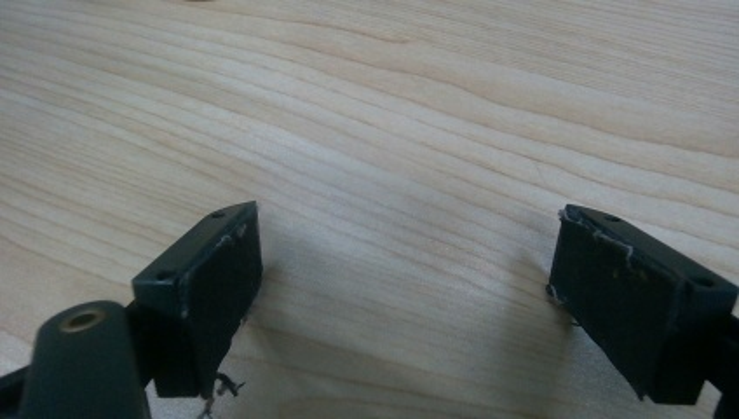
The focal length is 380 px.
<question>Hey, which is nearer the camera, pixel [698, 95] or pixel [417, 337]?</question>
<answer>pixel [417, 337]</answer>
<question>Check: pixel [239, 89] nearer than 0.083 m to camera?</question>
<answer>no</answer>
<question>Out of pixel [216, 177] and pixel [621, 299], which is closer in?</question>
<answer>pixel [621, 299]</answer>
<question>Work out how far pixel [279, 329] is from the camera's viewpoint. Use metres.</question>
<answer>0.098 m</answer>
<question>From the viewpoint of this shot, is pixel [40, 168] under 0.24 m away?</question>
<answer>yes</answer>
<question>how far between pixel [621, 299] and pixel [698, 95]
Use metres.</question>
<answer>0.115 m</answer>
